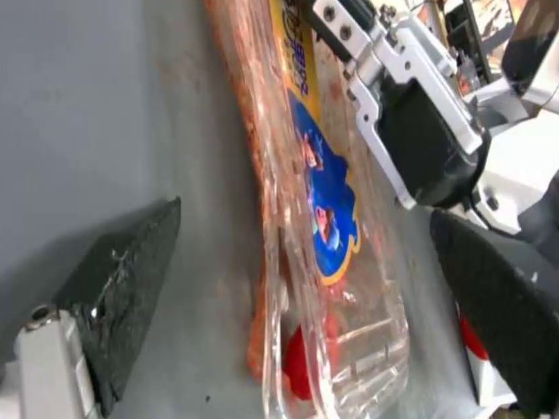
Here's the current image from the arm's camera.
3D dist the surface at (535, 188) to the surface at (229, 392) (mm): 162
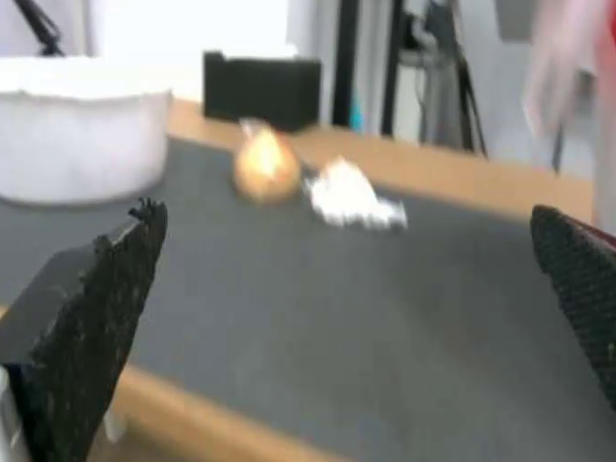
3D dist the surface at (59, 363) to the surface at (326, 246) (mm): 352
